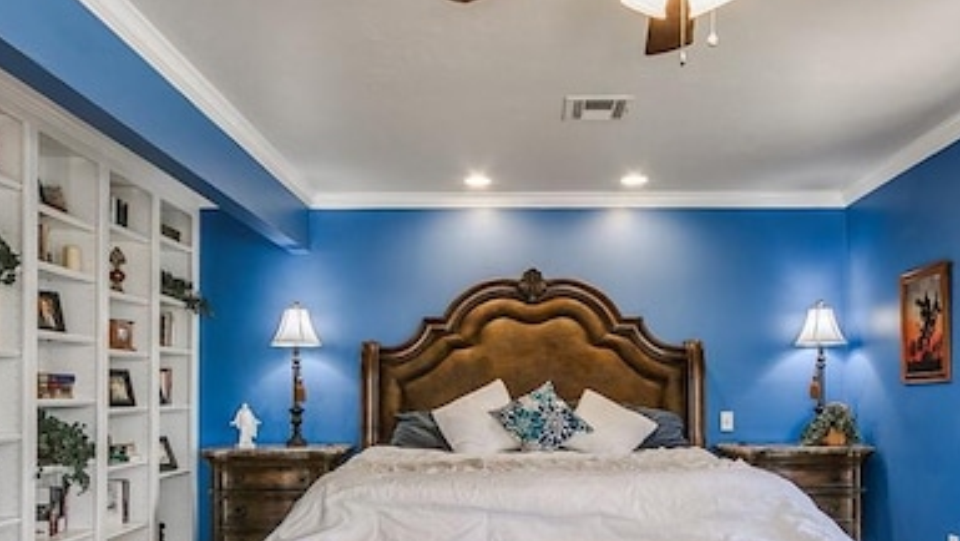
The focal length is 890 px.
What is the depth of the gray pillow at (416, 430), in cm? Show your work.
Edges: (390, 441), (449, 446)
Physical span ~ 36.6 cm
Apparent span = sqrt((449 - 390)**2 + (446 - 441)**2) = 59 px
Depth = focal length * physical span / apparent span = 890 * 36.6 / 59 = 552.1 cm
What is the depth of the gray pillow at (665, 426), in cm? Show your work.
Edges: (641, 445), (688, 444)
Physical span ~ 28.9 cm
Apparent span = sqrt((688 - 641)**2 + (445 - 444)**2) = 47 px
Depth = focal length * physical span / apparent span = 890 * 28.9 / 47 = 547.3 cm
